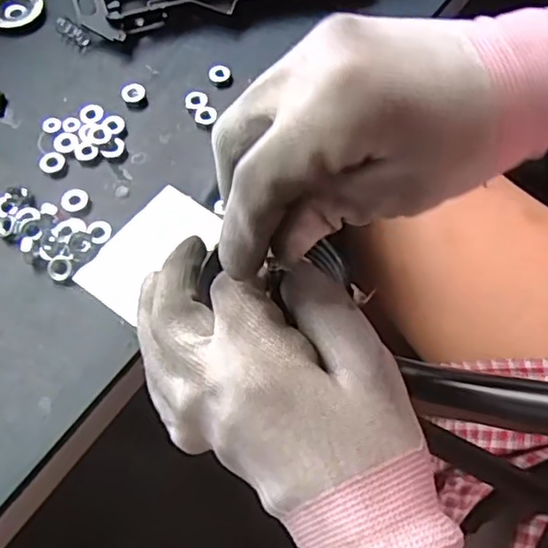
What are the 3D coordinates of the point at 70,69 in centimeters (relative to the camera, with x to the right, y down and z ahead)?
(-13.2, -13.3, 40.4)

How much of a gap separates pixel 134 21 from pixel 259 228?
0.887ft

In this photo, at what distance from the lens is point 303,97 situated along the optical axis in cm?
18.8

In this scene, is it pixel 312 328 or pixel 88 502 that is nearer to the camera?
pixel 312 328

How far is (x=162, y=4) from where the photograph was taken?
40.7 centimetres

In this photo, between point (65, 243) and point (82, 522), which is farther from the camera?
point (82, 522)

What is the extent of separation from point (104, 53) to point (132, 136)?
0.251ft

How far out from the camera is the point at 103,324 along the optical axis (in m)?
0.322

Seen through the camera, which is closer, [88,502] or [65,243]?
[65,243]

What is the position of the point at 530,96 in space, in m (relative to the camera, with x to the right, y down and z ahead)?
(0.084, -0.058, 0.199)

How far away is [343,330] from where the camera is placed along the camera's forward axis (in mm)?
240

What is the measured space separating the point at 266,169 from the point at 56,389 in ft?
0.582

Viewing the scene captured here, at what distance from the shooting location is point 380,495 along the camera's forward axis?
0.225 metres

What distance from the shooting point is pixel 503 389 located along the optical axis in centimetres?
25.7

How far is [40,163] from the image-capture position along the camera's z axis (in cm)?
36.5

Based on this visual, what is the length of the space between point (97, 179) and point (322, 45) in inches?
8.31

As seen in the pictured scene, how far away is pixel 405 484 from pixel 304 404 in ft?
0.151

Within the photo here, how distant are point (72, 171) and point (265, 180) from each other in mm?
210

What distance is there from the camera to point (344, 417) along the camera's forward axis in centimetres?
22.4

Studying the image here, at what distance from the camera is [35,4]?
0.426m

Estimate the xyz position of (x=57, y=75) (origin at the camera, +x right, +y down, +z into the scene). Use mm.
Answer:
(-139, -128, 400)

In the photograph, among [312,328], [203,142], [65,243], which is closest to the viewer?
[312,328]

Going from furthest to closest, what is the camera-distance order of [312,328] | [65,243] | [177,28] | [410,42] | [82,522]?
[82,522], [177,28], [65,243], [312,328], [410,42]
